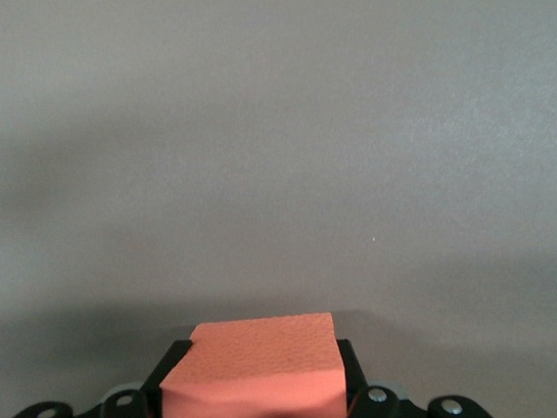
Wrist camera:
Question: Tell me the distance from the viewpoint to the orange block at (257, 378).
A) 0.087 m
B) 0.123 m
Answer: B)

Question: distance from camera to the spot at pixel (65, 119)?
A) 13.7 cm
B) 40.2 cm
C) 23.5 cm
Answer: C)

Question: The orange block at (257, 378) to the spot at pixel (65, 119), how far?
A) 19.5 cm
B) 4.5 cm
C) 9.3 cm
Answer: A)

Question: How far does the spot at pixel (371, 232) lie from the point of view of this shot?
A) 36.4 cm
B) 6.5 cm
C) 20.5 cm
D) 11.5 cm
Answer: C)

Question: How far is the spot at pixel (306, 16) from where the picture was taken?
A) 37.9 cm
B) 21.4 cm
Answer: B)

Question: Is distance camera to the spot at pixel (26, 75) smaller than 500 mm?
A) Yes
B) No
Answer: A)

